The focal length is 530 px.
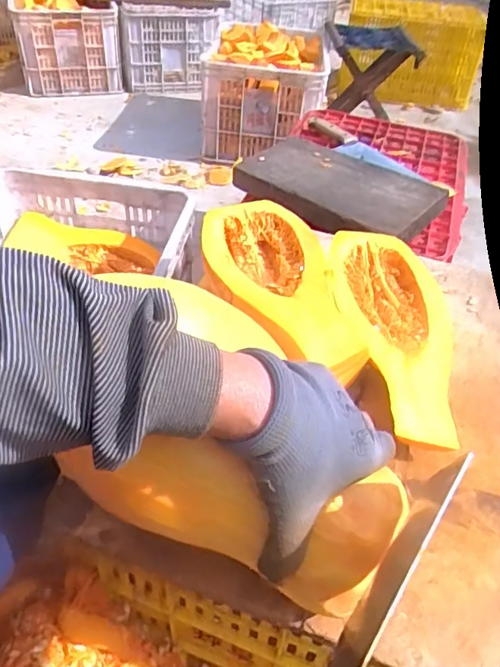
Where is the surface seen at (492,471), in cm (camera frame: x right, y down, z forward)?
(22.2, 12.6, 48.1)

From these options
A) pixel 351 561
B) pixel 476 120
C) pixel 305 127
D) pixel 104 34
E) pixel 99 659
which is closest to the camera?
pixel 351 561

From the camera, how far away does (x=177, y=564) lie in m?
0.387

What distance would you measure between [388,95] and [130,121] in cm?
130.5

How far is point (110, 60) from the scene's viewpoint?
211.9 centimetres

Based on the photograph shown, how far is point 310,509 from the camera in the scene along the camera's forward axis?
0.298 m

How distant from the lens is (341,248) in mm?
617

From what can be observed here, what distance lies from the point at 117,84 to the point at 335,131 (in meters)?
1.452

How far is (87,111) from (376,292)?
1793 millimetres

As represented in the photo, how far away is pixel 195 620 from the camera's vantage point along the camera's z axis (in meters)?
0.463

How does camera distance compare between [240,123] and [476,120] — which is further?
[476,120]

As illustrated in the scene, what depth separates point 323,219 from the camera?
0.817m

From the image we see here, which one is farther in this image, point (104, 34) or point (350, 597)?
point (104, 34)

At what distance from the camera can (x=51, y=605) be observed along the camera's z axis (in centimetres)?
45.6

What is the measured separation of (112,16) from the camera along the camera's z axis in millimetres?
2058

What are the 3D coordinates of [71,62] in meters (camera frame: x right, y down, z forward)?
(-0.705, -1.070, 2.076)

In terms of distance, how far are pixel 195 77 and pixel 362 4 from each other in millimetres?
834

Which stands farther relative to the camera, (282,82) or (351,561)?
(282,82)

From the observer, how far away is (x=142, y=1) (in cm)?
207.8

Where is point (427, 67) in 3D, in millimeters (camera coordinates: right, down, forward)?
(837, -1255, 2475)

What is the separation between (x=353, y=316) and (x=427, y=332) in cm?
8.6

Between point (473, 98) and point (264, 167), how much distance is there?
215.4 cm

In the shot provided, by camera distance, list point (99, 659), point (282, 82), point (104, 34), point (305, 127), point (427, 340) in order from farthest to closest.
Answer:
1. point (104, 34)
2. point (282, 82)
3. point (305, 127)
4. point (427, 340)
5. point (99, 659)
